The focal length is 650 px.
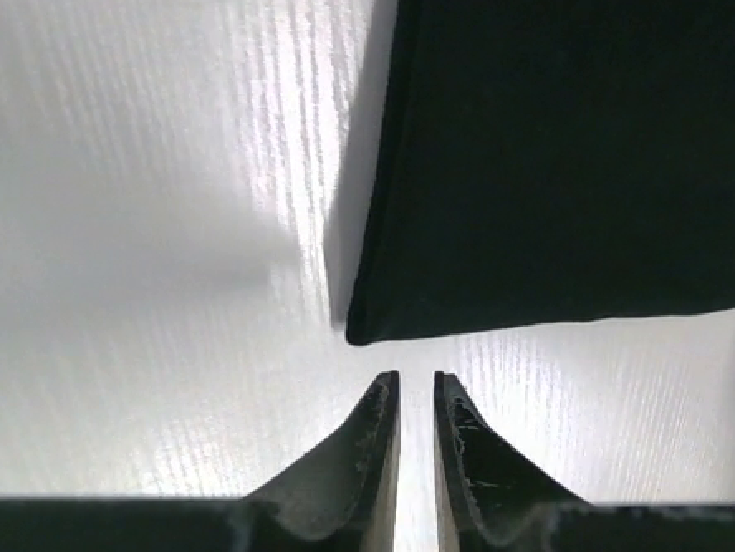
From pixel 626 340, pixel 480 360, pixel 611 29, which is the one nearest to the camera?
pixel 611 29

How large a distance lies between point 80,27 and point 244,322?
0.074 meters

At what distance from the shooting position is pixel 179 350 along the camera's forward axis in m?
0.162

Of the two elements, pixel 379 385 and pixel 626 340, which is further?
pixel 626 340

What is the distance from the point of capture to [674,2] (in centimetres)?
17.7

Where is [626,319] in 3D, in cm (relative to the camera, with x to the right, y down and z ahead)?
(9.9, 1.6, 24.1)

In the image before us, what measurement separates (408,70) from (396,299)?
6.1 cm

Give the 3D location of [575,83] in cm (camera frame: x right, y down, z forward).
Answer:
(5.7, -5.3, 17.5)

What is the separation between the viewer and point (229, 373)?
0.171 m

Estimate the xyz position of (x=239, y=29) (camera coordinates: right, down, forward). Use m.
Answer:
(-0.026, -0.051, 0.138)

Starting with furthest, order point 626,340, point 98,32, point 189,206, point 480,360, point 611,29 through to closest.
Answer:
point 626,340, point 480,360, point 611,29, point 189,206, point 98,32

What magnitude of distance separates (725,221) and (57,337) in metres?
0.222

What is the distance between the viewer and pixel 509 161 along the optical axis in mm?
177

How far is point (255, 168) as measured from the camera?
0.152 m

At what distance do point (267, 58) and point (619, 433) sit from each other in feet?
0.722

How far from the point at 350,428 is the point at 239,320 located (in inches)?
2.69

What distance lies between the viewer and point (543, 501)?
0.074m

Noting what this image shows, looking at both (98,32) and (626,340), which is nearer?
(98,32)

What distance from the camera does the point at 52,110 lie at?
5.05 inches

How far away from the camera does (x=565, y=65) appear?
0.171 meters

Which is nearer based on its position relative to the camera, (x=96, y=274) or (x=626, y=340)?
(x=96, y=274)

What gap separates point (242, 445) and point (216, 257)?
0.057m

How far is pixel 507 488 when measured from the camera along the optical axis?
7.9 cm
